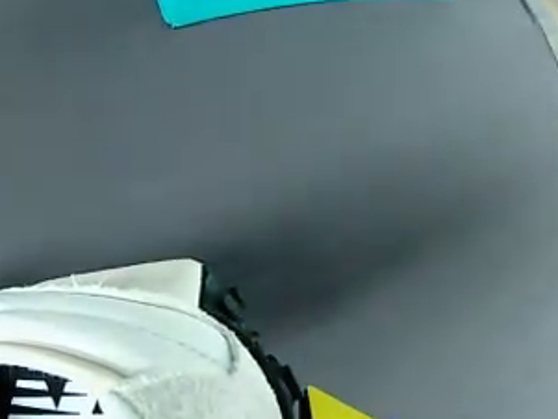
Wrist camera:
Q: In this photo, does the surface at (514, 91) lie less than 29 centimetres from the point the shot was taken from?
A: Nope.
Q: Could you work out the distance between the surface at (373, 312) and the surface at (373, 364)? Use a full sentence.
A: A straight line from the surface at (373, 312) to the surface at (373, 364) would be 5.1 centimetres long.
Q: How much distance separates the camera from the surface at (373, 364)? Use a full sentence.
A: The surface at (373, 364) sits 34.0 centimetres from the camera.
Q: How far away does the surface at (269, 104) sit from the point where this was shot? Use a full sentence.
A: The distance between the camera and the surface at (269, 104) comes out to 34.2 centimetres.
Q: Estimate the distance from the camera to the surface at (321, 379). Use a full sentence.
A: Judging by eye, the surface at (321, 379) is 32.4 centimetres from the camera.
